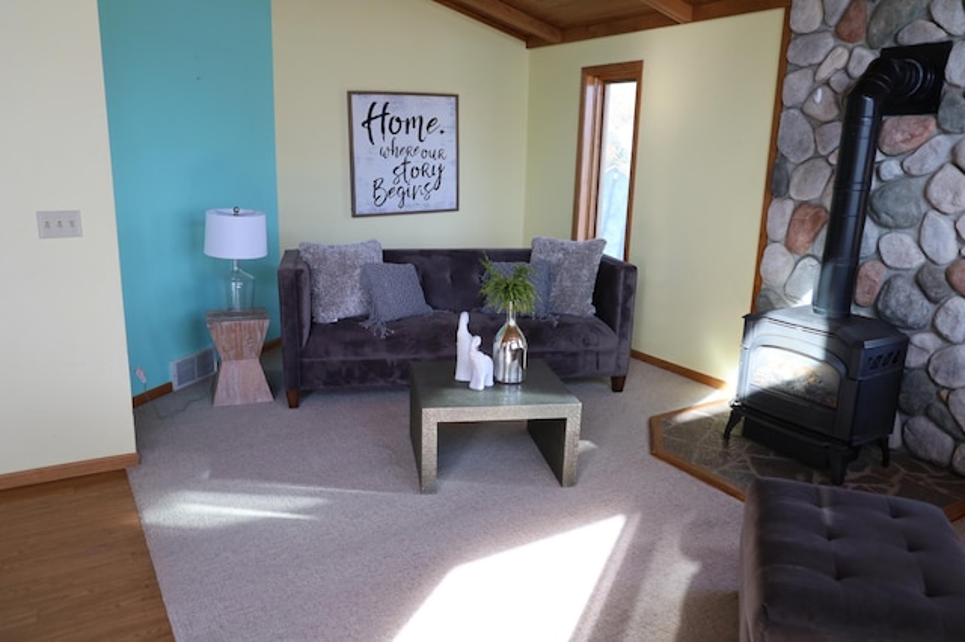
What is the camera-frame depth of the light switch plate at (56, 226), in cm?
306.2
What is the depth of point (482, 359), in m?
3.320
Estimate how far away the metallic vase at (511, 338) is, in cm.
338.3
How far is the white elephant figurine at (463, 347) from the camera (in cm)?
339.1
